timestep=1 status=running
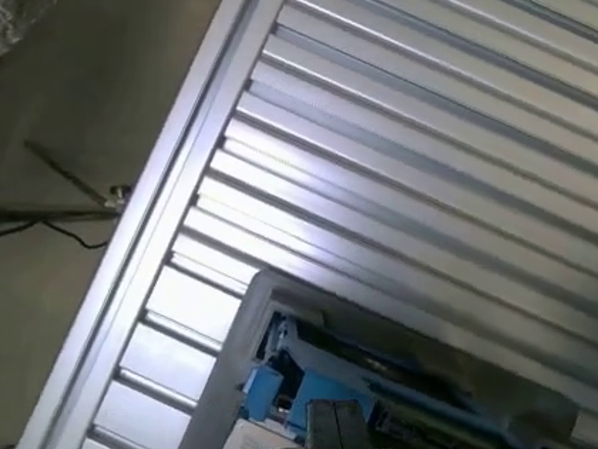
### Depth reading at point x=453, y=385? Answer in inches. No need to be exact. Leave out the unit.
12

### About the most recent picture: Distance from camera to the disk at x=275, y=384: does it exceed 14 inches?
No.

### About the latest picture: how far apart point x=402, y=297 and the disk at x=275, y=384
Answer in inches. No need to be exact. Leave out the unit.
7

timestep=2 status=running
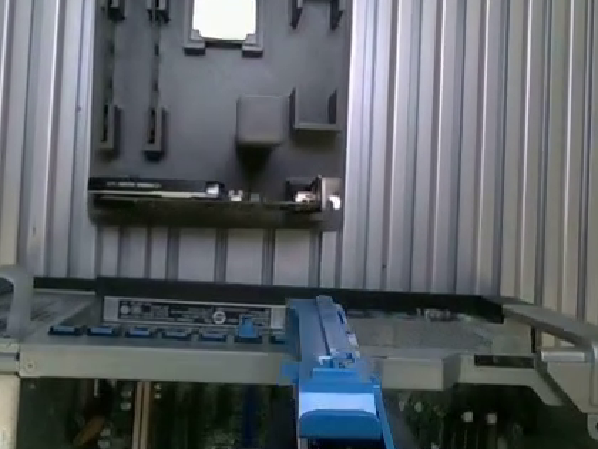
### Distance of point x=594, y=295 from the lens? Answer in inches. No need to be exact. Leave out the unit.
20

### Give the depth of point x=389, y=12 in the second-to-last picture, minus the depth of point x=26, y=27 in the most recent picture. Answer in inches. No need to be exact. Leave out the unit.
-3

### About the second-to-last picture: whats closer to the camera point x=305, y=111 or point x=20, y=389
point x=305, y=111

